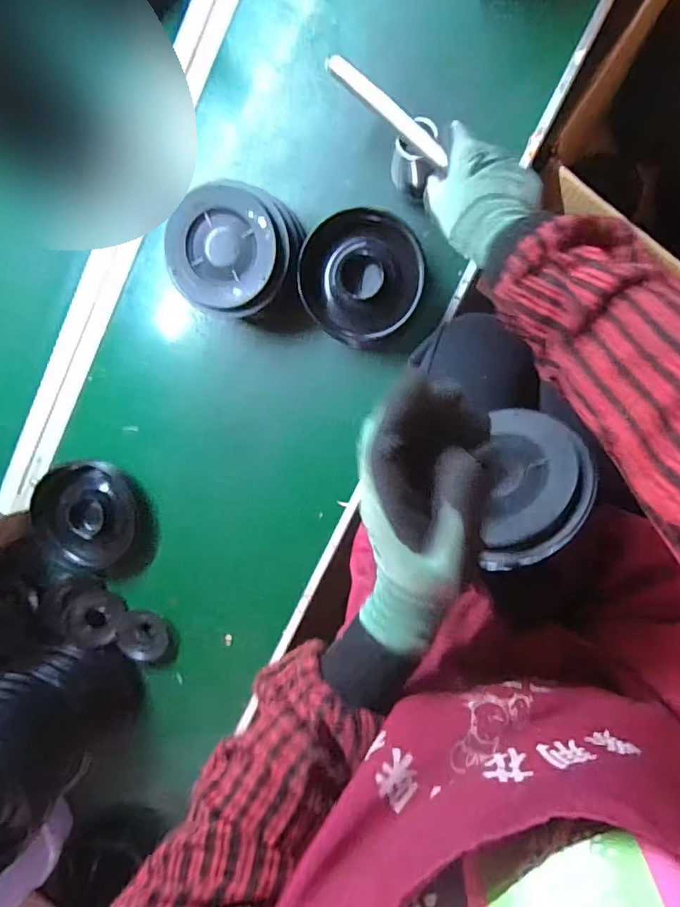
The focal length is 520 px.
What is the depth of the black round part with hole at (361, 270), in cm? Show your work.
Edge pixels: (361, 207), (361, 349)
Actual size ~ 14.1 cm
Size in pixels = 349 - 207 = 142 px
Distance = focal length * actual size / size in pixels = 520 * 14.1 / 142 = 51.6 cm
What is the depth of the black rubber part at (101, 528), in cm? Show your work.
Edge pixels: (29, 520), (157, 521)
Actual size ~ 14.2 cm
Size in pixels = sqrt((157 - 29)**2 + (521 - 520)**2) = 128 px
Distance = focal length * actual size / size in pixels = 520 * 14.2 / 128 = 57.7 cm
